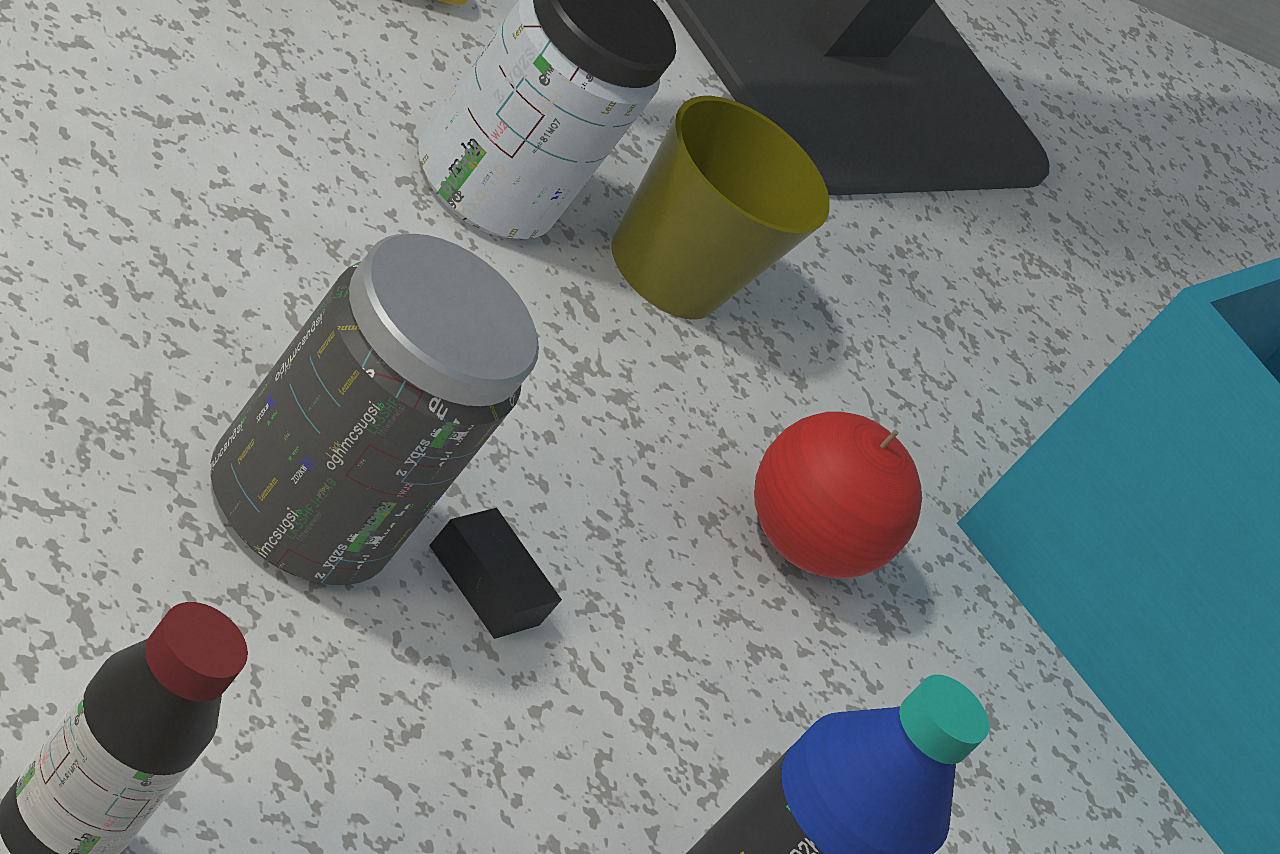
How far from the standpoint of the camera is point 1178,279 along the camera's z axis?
70.80 inches

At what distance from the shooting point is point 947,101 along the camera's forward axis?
1762 mm

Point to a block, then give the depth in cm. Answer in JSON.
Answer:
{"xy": [495, 572], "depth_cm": 127.6}

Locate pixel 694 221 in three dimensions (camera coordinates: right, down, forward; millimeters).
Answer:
(25, -93, 1453)

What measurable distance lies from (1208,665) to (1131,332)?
324mm

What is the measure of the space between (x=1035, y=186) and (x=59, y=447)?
0.725 metres

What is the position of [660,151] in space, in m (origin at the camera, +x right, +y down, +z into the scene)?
(0.009, -0.126, 1.469)

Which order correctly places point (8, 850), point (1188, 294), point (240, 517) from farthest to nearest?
point (1188, 294), point (240, 517), point (8, 850)

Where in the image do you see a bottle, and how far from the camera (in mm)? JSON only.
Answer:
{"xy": [861, 781], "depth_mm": 1145}

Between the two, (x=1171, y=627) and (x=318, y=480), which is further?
(x=1171, y=627)

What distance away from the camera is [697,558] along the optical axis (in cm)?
138.5

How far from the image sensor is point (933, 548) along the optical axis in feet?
4.887

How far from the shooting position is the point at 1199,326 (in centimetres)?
141.6

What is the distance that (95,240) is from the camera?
4.267 feet

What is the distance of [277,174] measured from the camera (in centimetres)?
139.8

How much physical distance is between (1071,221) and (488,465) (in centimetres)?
53.8

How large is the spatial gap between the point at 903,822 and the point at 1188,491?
0.345 meters

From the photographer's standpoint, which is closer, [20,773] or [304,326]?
[20,773]

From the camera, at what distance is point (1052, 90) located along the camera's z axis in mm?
1865
